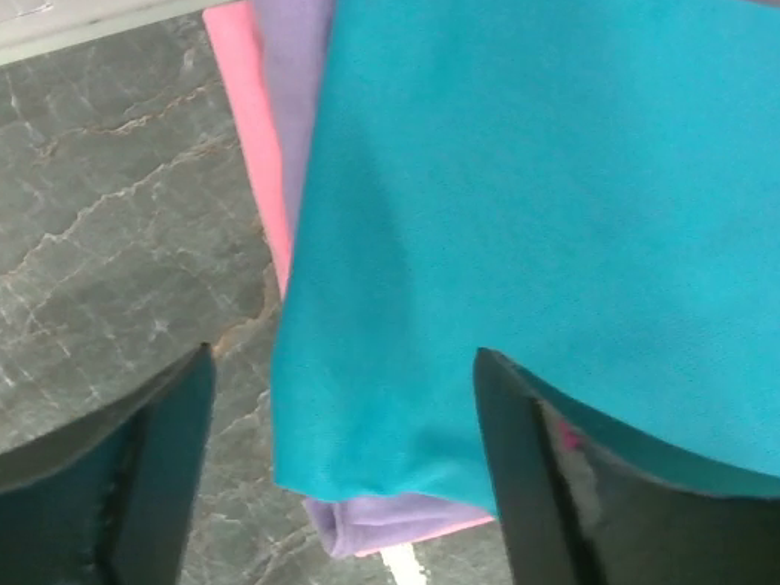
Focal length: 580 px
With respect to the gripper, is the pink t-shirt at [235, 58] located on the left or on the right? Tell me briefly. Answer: I'd say left.
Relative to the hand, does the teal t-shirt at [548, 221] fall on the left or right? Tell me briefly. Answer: The teal t-shirt at [548, 221]? right.
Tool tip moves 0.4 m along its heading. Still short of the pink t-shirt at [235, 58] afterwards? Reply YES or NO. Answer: NO
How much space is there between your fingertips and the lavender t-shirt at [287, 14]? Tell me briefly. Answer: Looks like 0.139 m.
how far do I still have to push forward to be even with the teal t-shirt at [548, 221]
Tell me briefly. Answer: Roughly 0.071 m.
